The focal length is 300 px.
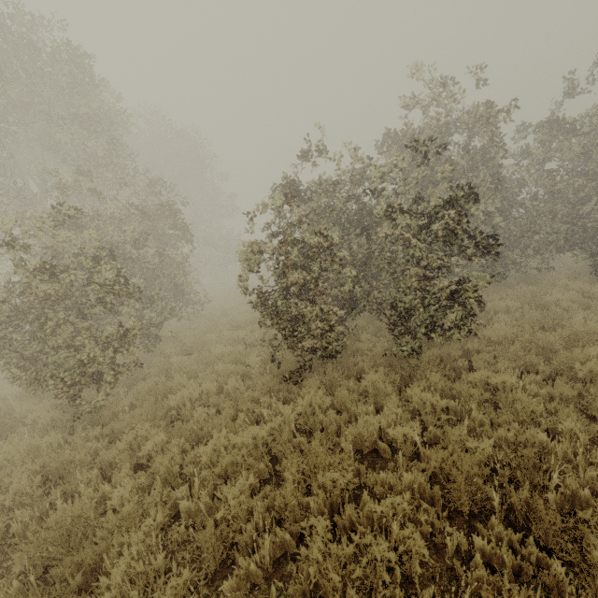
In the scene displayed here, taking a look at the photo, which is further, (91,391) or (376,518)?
(91,391)

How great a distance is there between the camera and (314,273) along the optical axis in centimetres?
623

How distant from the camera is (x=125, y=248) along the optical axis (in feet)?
30.7

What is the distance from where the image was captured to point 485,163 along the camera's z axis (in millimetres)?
10211

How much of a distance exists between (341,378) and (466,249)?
3.60 meters

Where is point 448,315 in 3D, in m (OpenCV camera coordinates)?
(2.80, 0.31, 5.59)

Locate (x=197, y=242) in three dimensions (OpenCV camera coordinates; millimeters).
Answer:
(-8609, -4800, 25391)

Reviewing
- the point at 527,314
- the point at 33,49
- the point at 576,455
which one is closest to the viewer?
the point at 576,455

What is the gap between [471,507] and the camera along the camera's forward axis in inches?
134

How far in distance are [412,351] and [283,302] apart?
296 centimetres

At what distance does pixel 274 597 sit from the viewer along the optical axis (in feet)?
8.84

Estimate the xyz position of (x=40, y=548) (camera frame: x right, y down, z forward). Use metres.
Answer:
(-2.88, 2.78, 3.33)

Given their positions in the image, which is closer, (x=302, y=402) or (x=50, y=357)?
(x=302, y=402)

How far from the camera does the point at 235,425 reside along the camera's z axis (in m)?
5.22

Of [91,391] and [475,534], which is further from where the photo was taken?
[91,391]

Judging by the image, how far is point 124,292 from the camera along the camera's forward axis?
6.64 m

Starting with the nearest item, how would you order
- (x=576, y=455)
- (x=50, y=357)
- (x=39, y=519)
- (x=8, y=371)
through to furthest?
(x=576, y=455) → (x=39, y=519) → (x=50, y=357) → (x=8, y=371)

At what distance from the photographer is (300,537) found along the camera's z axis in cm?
346

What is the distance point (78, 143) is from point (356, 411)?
13.7m

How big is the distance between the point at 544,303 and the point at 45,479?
12738mm

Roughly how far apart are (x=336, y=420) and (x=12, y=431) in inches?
293

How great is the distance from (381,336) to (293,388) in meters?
3.37

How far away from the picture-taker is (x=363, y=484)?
4.04 metres
